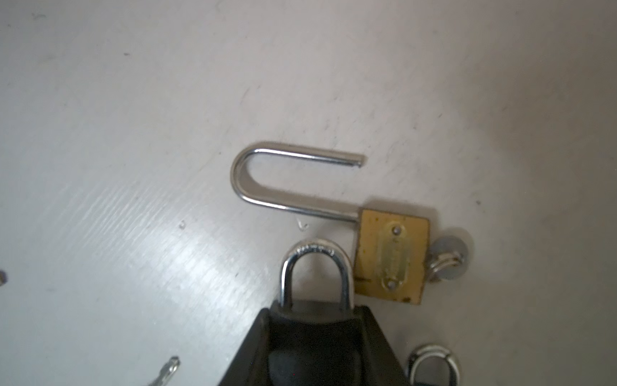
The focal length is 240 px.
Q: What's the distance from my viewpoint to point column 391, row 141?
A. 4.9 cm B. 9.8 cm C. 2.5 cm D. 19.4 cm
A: B. 9.8 cm
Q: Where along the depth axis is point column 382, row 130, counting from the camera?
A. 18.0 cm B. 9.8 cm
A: B. 9.8 cm
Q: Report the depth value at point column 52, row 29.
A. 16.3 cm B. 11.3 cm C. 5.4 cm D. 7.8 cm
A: B. 11.3 cm
